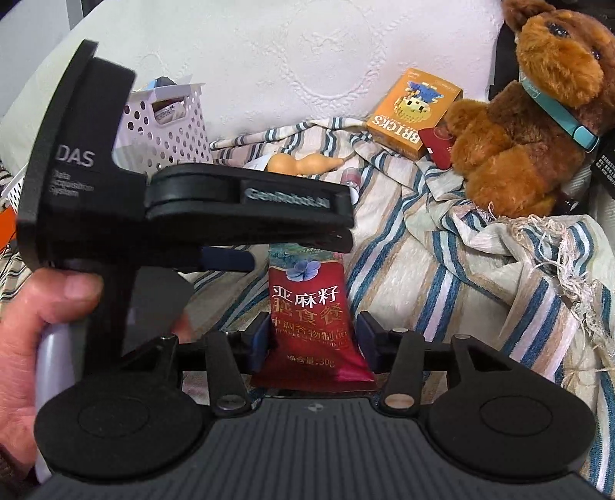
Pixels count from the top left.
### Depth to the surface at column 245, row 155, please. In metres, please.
0.422 metres

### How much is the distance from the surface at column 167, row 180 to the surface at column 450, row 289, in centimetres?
17.2 centimetres

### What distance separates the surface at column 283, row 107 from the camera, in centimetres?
42.1 centimetres

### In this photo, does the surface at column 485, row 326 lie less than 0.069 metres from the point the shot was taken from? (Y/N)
N

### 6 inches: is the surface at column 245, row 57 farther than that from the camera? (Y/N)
Y

